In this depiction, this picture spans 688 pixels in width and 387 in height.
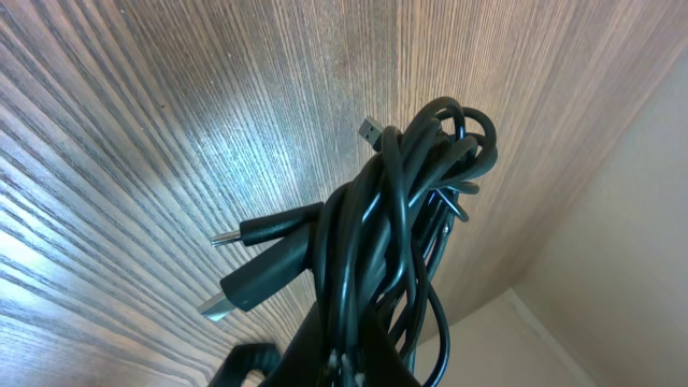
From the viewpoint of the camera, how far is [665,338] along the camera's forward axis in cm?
57.5

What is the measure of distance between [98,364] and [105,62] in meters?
0.256

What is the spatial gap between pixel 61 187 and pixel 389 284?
0.166 m

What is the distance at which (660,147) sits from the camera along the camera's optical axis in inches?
18.08

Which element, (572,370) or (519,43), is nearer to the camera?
(519,43)

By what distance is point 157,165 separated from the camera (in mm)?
179

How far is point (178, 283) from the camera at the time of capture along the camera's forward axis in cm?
25.3

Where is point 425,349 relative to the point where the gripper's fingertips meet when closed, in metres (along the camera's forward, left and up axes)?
(0.775, -0.202, -0.355)

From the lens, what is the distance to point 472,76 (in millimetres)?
248

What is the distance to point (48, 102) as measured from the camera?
0.137m

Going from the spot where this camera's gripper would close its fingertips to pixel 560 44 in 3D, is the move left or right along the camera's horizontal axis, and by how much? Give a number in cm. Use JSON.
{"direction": "right", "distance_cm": 17.2}

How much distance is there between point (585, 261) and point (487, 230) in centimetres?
31.5

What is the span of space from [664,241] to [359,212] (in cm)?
63.6

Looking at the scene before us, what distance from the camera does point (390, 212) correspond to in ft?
0.260

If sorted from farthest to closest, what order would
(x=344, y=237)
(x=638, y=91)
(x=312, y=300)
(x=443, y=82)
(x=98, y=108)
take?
1. (x=638, y=91)
2. (x=312, y=300)
3. (x=443, y=82)
4. (x=98, y=108)
5. (x=344, y=237)

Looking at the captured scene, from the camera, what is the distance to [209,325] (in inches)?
12.42

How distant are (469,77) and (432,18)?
0.066 metres

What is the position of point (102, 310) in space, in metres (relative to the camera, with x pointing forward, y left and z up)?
(0.234, 0.164, -0.078)

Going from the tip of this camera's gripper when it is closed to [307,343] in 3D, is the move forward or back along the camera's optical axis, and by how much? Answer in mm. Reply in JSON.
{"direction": "back", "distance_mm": 28}

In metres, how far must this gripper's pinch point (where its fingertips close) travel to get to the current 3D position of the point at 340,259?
0.030

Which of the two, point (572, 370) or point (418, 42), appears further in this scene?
point (572, 370)

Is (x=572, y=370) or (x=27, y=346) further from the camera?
(x=572, y=370)

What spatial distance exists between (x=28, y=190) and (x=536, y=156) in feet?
1.455

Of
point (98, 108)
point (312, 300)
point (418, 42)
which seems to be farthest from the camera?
point (312, 300)

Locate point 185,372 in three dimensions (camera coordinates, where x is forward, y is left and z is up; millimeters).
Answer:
(359, 166, -185)

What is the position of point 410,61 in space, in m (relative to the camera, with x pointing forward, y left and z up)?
(0.211, -0.040, 0.081)

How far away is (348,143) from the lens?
0.236 meters
